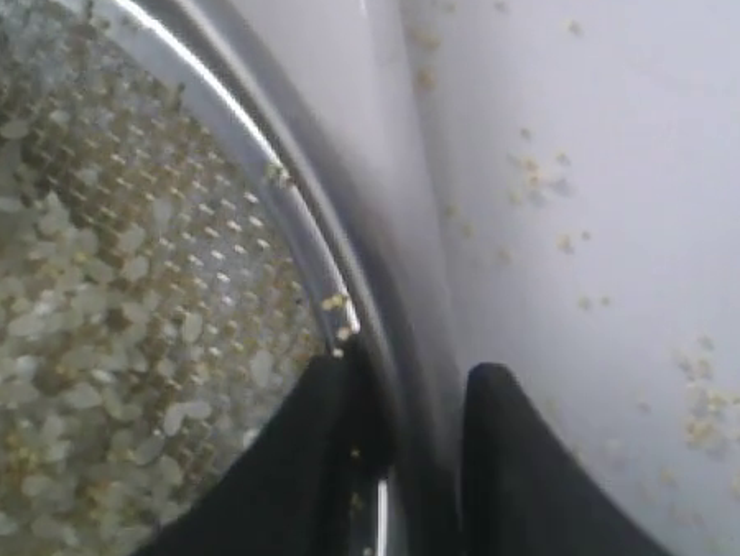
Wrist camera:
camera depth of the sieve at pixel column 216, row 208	14cm
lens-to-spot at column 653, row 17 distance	13cm
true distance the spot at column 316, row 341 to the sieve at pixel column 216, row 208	3cm
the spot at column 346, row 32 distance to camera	14cm
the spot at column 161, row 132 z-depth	14cm
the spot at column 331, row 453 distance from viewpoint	11cm
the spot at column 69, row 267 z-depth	14cm
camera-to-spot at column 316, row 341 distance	14cm
